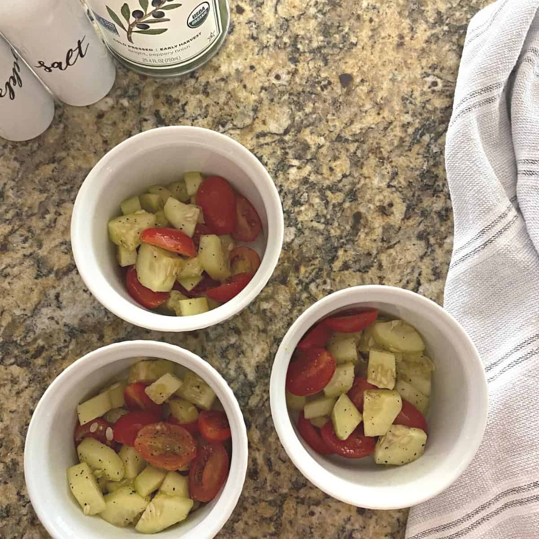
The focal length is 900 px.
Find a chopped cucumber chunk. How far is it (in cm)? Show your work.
Pixel: (163, 513)
Edges: (134, 528), (192, 499)
Size in pixels = sqrt((192 - 134)**2 + (528 - 499)**2) = 65 px
Actual size ~ 3.0 cm
Distance = focal length * actual size / size in pixels = 900 * 3.0 / 65 = 41.5 cm
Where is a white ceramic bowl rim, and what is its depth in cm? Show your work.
Pixel: (320, 470)
Edges: (336, 293), (397, 507)
Size in pixels = sqrt((397 - 336)**2 + (507 - 293)**2) = 223 px
Actual size ~ 10.2 cm
Distance = focal length * actual size / size in pixels = 900 * 10.2 / 223 = 41.2 cm
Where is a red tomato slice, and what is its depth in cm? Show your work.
Pixel: (165, 445)
Edges: (135, 438), (196, 453)
Size in pixels = sqrt((196 - 135)**2 + (453 - 438)**2) = 63 px
Actual size ~ 2.9 cm
Distance = focal length * actual size / size in pixels = 900 * 2.9 / 63 = 41.4 cm
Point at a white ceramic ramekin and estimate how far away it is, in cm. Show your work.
Pixel: (442, 414)
Edges: (369, 506), (425, 298)
Size in pixels = sqrt((425 - 369)**2 + (506 - 298)**2) = 215 px
Actual size ~ 10.0 cm
Distance = focal length * actual size / size in pixels = 900 * 10.0 / 215 = 41.9 cm
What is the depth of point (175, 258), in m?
0.431
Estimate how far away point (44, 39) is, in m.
0.403
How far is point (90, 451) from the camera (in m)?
0.433
